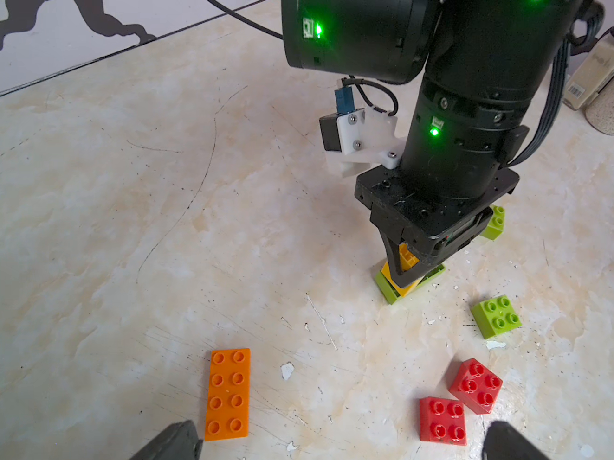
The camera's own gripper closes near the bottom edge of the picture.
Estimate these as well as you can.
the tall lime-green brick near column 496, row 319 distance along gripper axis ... 18 centimetres
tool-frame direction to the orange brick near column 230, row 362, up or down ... Down
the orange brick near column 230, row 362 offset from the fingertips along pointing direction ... 13 centimetres
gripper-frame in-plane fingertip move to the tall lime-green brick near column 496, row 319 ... Right: 15 centimetres, then down: 9 centimetres
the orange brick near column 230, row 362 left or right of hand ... Left
